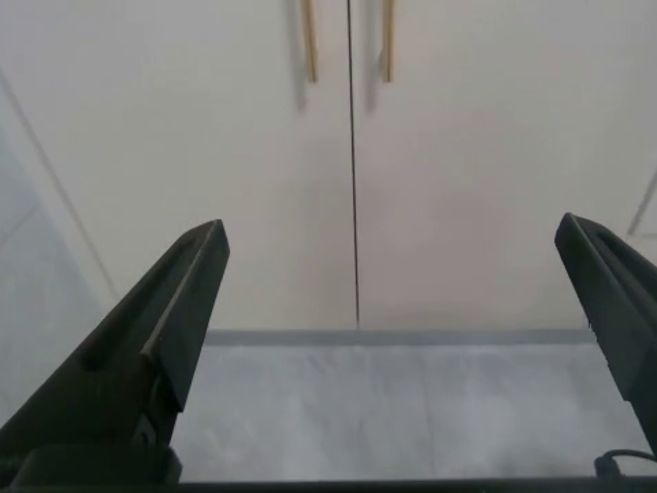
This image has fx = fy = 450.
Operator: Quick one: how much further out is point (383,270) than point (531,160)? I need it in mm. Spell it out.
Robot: One hundred twenty-nine millimetres
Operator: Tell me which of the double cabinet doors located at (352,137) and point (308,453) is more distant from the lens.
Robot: Point (308,453)
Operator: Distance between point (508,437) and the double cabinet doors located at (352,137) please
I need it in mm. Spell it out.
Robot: Five hundred sixty-three millimetres
